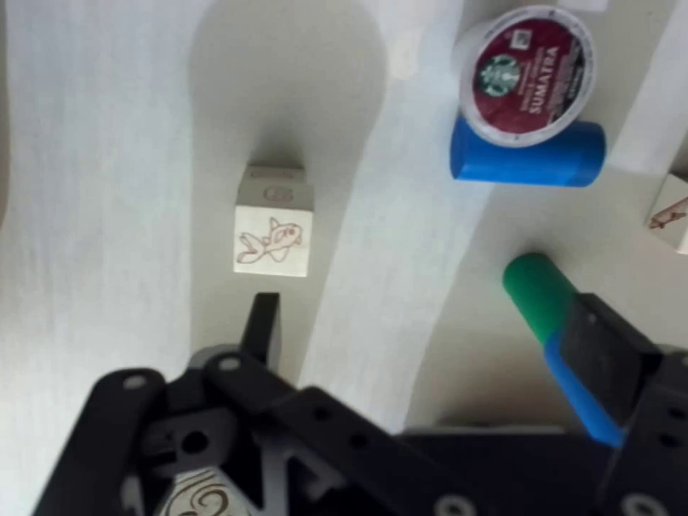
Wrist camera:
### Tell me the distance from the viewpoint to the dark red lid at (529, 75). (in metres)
0.194 metres

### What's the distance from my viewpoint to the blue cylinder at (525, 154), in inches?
8.8 inches

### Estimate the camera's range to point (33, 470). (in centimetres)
33.6 centimetres

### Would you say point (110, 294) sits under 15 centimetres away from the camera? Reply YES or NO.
NO

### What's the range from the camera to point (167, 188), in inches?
9.9 inches

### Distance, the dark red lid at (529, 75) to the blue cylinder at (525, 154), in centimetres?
3.7 centimetres

